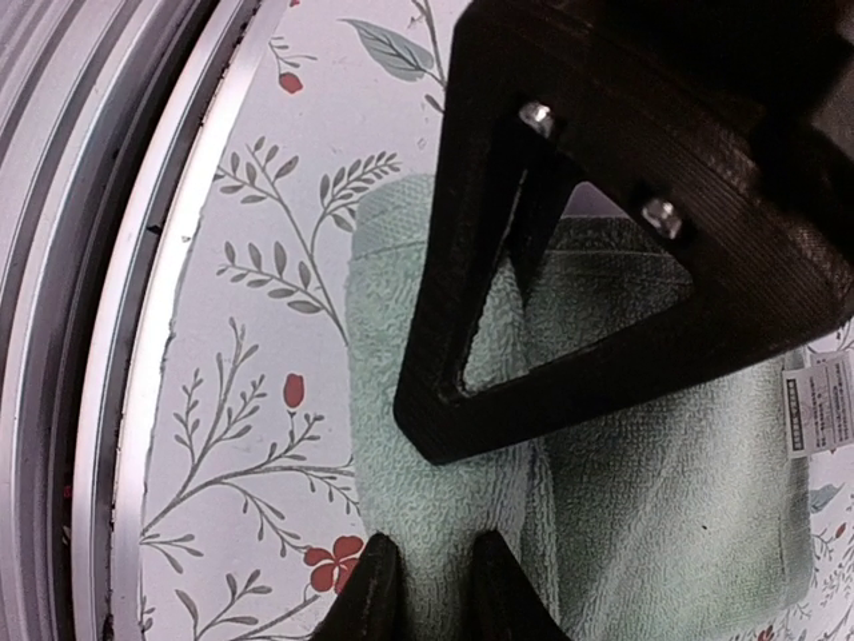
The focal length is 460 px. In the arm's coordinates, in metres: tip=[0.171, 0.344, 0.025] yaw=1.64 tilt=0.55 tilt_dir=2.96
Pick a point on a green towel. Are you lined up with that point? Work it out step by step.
Green towel: at (662, 526)
Where the gripper would land: (435, 550)
Error right in the image ≈ 0.063 m
Error up in the image ≈ -0.005 m (as if seen from straight overhead; perspective puts the point's pixel above the landing spot)
Image right, in the arm's axes = (cos(yaw), sin(yaw)) = (cos(1.64), sin(1.64)) = (-0.069, 0.998)
Image up, in the arm's axes = (-sin(yaw), cos(yaw)) = (-0.998, -0.069)
Move = error right · image right + error up · image up = 0.063 · (-0.069, 0.998) + (-0.005) · (-0.998, -0.069) = (0.001, 0.063) m
Target = tip + move = (0.171, 0.344) + (0.001, 0.063) = (0.172, 0.407) m
Distance to move = √(0.001² + 0.063²) = 0.063 m
Lined up (within 0.02 m)? 0.063 ≥ 0.02, so no
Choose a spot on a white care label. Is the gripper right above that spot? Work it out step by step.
White care label: at (817, 390)
Where the gripper would land: (435, 550)
Error right in the image ≈ 0.122 m
Error up in the image ≈ 0.028 m
Image right, in the arm's axes = (cos(yaw), sin(yaw)) = (cos(1.64), sin(1.64)) = (-0.069, 0.998)
Image up, in the arm's axes = (-sin(yaw), cos(yaw)) = (-0.998, -0.069)
Move = error right · image right + error up · image up = 0.122 · (-0.069, 0.998) + 0.028 · (-0.998, -0.069) = (-0.036, 0.120) m
Target = tip + move = (0.171, 0.344) + (-0.036, 0.120) = (0.135, 0.464) m
Distance to move = √((-0.036)² + 0.120²) = 0.125 m
Lined up (within 0.02 m)? 0.125 ≥ 0.02, so no
